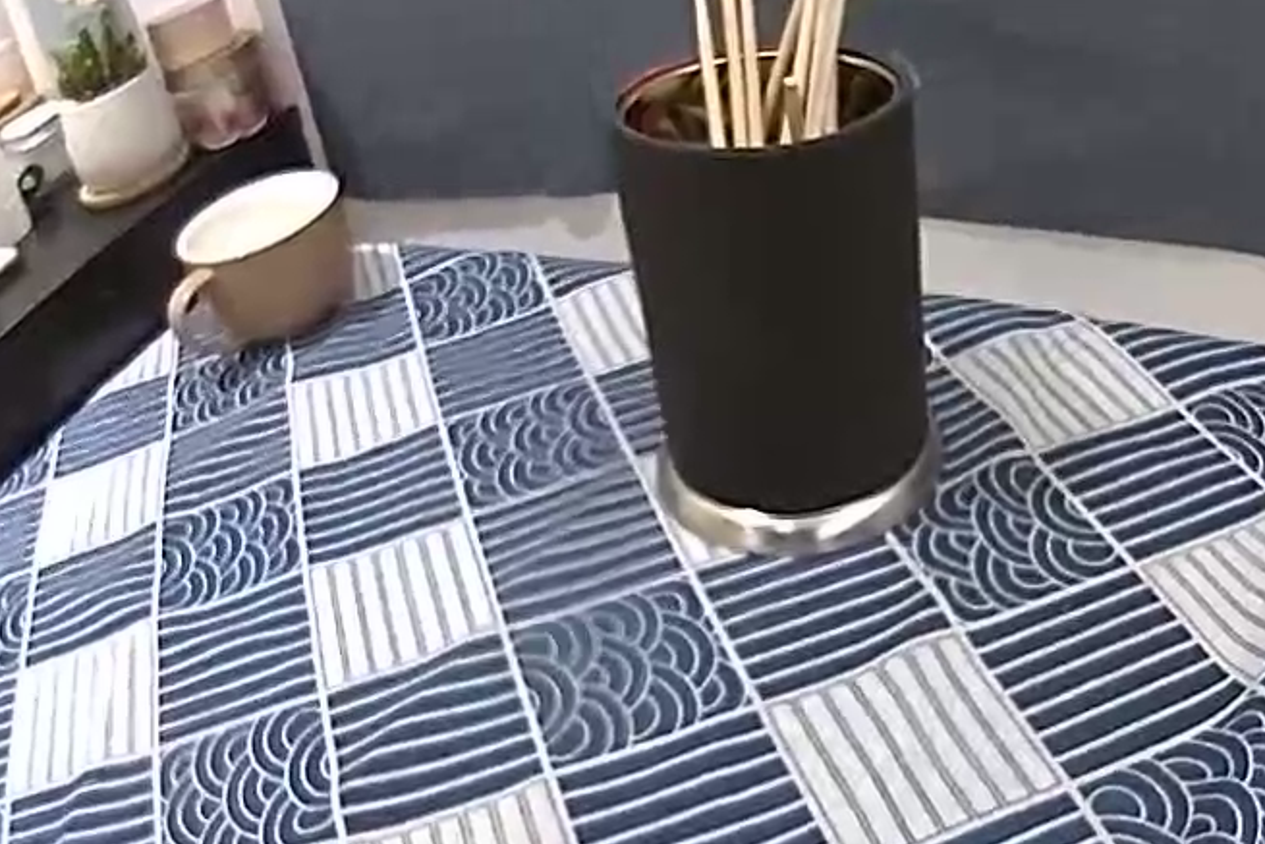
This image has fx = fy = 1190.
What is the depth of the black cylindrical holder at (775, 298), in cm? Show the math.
True size ≈ 9.9 cm
Edges: (643, 313), (920, 297)
Apparent size = √((920 − 643)² + (313 − 297)²) = 277 px
Distance = focal length × true size ÷ apparent size = 1190 × 9.9 ÷ 277 = 42.5 cm
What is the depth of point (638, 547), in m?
0.467
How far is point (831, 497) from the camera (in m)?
0.453
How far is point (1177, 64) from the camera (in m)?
0.514
